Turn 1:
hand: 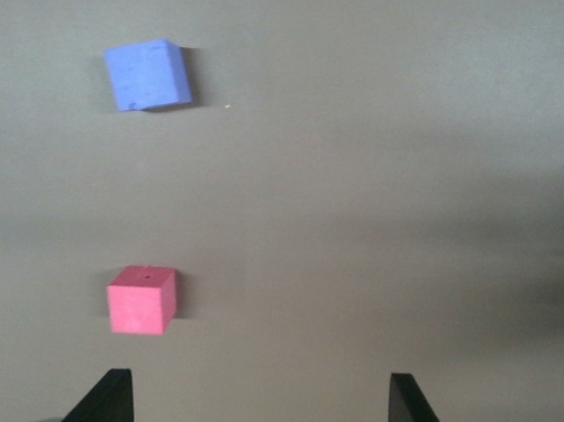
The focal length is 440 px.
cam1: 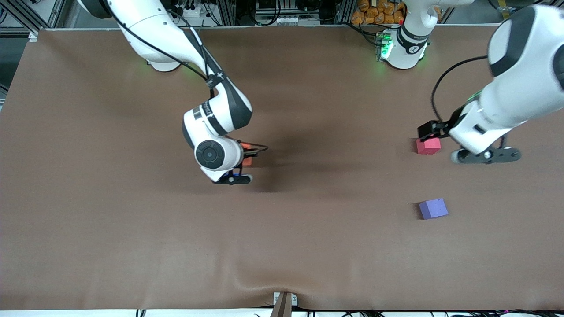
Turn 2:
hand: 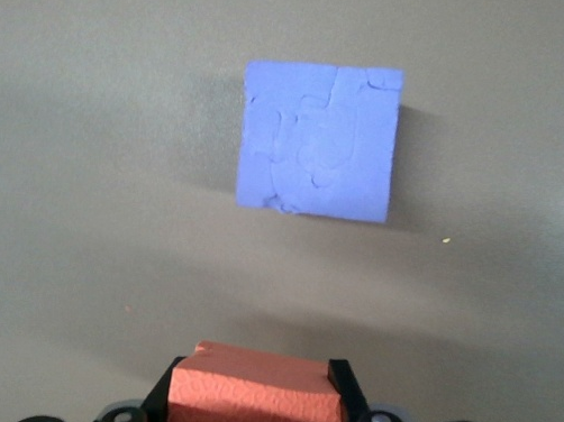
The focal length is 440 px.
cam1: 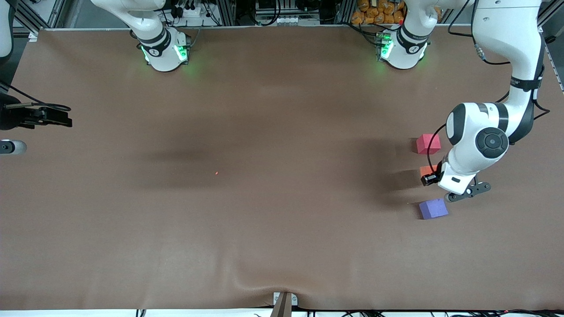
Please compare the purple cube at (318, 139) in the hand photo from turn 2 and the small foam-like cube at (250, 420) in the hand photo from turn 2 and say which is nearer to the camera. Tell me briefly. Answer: Going with the small foam-like cube.
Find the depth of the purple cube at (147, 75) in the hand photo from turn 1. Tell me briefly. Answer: Somewhere near 41.8 cm.
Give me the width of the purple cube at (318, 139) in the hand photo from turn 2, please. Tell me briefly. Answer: Roughly 6.1 cm.
